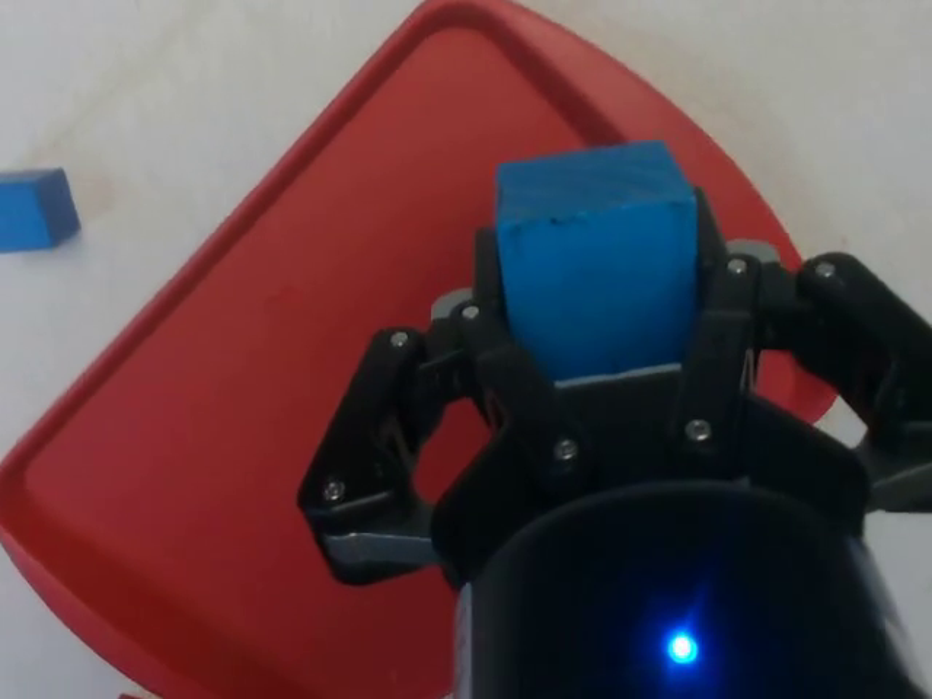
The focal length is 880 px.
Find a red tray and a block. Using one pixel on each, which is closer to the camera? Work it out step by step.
Red tray: at (150, 520), depth: about 45.5 cm
Block: at (37, 204), depth: about 35.4 cm
Compare the depths: 35.4 < 45.5
Answer: block
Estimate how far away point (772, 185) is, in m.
0.380
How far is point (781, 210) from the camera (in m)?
0.385
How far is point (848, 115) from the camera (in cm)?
36.6
